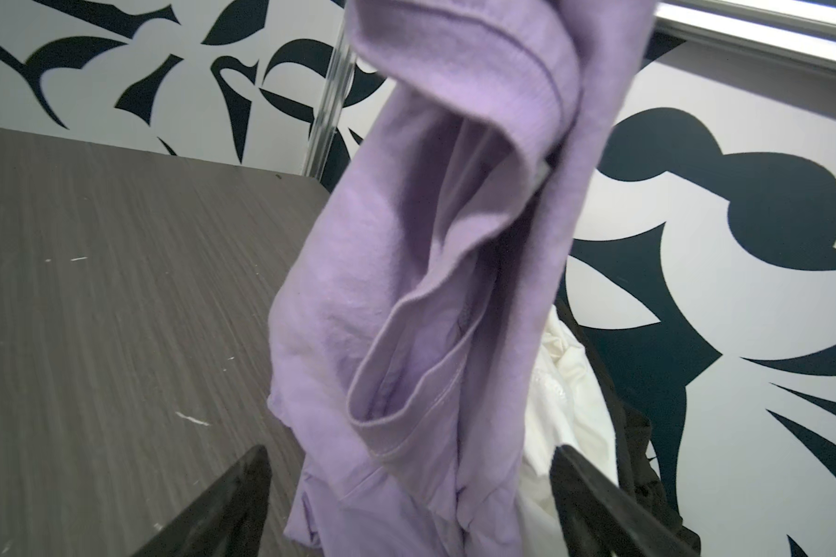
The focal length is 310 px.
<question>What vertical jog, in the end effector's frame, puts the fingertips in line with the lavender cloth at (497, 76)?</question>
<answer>Up by 9.3 centimetres.</answer>
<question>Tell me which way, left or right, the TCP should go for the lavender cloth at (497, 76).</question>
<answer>Right.</answer>
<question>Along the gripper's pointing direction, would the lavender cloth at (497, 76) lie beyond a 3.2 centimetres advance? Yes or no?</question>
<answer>No.</answer>
